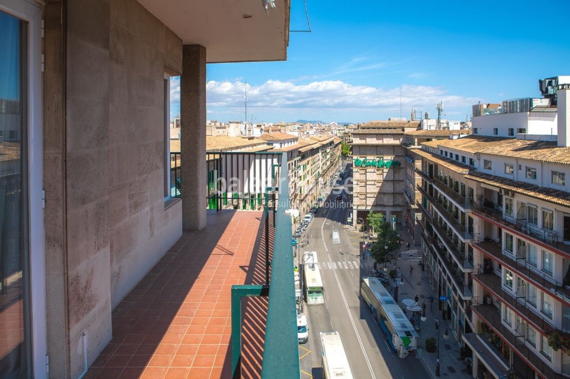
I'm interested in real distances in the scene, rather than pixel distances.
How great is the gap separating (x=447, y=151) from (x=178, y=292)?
31706 millimetres

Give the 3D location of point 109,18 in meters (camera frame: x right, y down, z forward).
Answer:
(-1.70, -1.66, 4.24)

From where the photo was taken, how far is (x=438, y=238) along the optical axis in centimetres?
3391

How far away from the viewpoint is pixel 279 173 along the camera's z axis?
6.32m

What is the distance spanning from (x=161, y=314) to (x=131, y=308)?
395 mm

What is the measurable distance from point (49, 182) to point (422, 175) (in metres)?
40.8

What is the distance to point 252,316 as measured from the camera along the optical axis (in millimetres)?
4199

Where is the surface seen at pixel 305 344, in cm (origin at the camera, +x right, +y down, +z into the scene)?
(119, 916, 2581)

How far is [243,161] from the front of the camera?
10312 mm

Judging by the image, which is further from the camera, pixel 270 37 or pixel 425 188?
pixel 425 188

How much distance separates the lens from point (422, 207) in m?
42.2

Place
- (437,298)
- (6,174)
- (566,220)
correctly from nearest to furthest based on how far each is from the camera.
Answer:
(6,174) < (566,220) < (437,298)

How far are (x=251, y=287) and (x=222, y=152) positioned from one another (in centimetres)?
773

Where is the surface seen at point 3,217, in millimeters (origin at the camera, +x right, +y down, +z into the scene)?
(-1721, 173, 2674)

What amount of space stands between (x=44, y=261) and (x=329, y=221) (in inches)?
2350

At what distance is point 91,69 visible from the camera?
3.44 metres

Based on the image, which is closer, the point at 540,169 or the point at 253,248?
the point at 253,248

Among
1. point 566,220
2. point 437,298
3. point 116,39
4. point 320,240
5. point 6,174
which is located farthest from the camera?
point 320,240

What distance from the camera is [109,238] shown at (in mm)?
3920

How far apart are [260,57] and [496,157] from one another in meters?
18.1

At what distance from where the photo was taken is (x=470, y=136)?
3494 centimetres

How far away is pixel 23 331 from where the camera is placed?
285cm

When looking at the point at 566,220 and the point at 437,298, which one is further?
the point at 437,298
